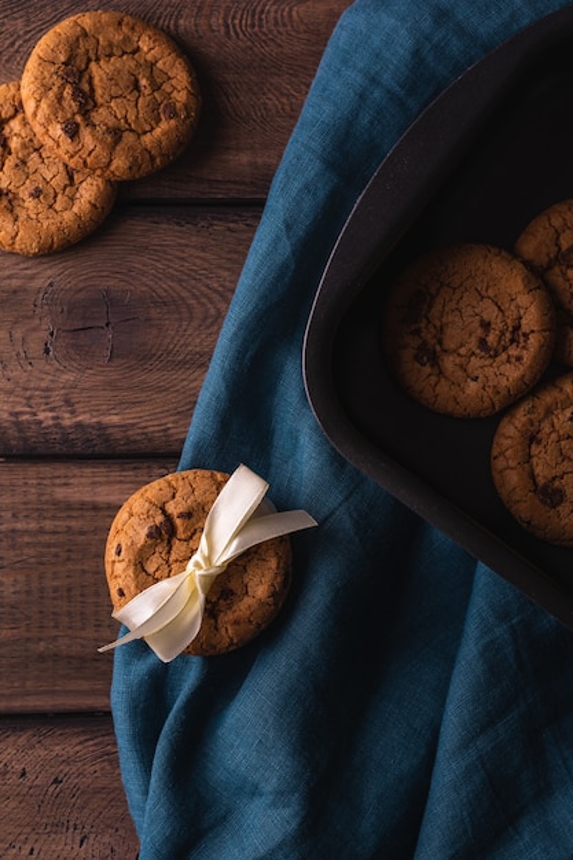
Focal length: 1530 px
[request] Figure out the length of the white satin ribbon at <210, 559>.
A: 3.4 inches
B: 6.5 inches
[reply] A
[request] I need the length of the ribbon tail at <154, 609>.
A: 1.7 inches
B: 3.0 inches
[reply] A
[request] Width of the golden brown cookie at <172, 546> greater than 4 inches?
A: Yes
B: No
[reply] B
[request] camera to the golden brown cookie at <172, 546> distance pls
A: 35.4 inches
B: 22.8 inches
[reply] B
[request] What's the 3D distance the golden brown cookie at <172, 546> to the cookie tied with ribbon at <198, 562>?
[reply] 0.7 inches
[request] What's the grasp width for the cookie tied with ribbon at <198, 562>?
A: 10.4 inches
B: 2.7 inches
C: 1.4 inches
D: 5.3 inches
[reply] B
